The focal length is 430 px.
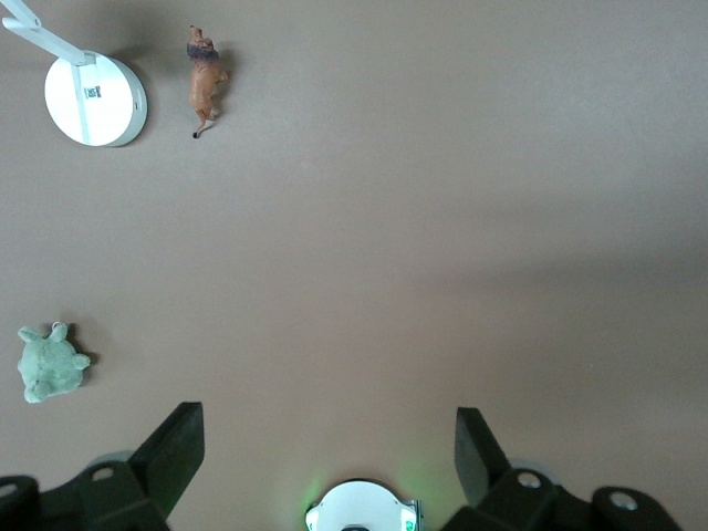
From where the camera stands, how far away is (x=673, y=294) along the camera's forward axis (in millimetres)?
617

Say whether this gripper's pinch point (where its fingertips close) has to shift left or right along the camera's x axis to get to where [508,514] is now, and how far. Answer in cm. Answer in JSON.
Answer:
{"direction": "right", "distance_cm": 4.3}

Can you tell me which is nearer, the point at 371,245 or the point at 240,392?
the point at 371,245

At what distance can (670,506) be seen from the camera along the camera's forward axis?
704mm

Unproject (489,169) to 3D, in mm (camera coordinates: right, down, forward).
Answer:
(181, -138, 585)

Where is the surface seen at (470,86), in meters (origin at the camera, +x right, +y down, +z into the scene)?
(0.149, -0.241, 0.560)

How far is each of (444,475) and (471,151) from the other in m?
0.521

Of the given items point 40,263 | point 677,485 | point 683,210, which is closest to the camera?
point 683,210

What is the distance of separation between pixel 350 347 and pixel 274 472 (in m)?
0.268

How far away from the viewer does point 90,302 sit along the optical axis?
2.172 ft

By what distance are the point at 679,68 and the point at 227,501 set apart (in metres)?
0.944

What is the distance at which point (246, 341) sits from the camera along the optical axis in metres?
0.667

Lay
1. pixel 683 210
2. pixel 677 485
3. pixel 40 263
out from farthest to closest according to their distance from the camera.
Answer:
1. pixel 677 485
2. pixel 40 263
3. pixel 683 210

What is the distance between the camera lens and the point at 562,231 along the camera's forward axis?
602 mm

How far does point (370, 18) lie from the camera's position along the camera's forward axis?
1.788 feet

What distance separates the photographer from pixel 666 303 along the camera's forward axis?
621 millimetres

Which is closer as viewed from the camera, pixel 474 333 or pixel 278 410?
pixel 474 333

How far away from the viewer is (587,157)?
57.6 centimetres

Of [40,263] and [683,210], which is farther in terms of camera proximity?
[40,263]

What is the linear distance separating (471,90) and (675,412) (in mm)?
583

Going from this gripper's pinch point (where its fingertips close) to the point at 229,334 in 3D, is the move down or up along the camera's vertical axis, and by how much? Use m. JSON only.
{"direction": "down", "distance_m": 0.038}

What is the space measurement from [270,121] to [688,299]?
2.130 ft

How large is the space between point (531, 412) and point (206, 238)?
0.568 meters

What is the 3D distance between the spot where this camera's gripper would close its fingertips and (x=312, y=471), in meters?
0.627

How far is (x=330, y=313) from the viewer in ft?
2.128

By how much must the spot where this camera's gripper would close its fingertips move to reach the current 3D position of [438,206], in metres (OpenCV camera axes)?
(0.124, -0.152, 0.437)

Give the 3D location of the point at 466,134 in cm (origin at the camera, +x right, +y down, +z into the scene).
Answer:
(14.6, -18.3, 57.6)
